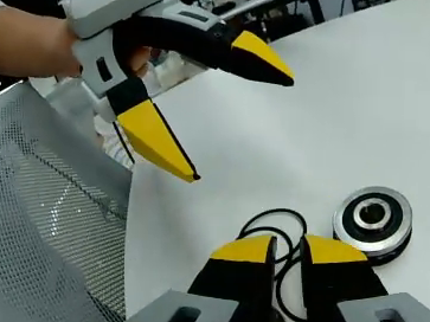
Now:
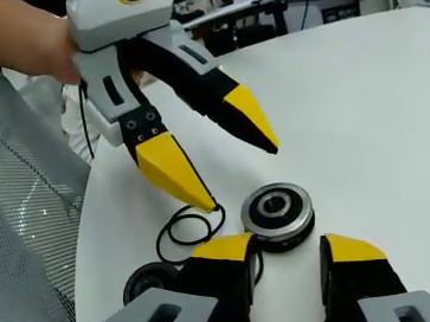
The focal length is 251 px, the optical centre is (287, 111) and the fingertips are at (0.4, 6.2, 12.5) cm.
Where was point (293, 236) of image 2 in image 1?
[395, 248]
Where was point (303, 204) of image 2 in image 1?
[402, 211]
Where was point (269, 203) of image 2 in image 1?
[365, 211]
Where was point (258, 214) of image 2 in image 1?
[355, 226]
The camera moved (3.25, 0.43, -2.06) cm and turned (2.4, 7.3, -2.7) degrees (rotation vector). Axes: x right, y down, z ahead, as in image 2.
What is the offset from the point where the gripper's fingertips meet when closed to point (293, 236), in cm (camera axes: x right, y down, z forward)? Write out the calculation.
Same point in image 1: (395, 248)
Lens distortion: too large to triangulate
Estimated depth ≈ 12.3 cm
Right of the camera ≈ 0.3 cm
Down from the camera ≈ 6.7 cm
From the fingertips = (right, down, depth) − fingertips = (0.3, 6.7, 12.3) − (0.4, 6.2, 12.5) = (-0.1, 0.5, -0.2) cm
Between the fingers? yes
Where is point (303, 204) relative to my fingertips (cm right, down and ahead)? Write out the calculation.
Same point in image 1: (402, 211)
Lens distortion: too large to triangulate
Estimated depth ≈ 13.4 cm
Right of the camera ≈ 0.9 cm
Down from the camera ≈ 5.2 cm
From the fingertips = (right, down, depth) − fingertips = (0.9, 5.2, 13.4) − (0.4, 6.2, 12.5) = (0.5, -1.0, 0.9) cm
Between the fingers? maybe
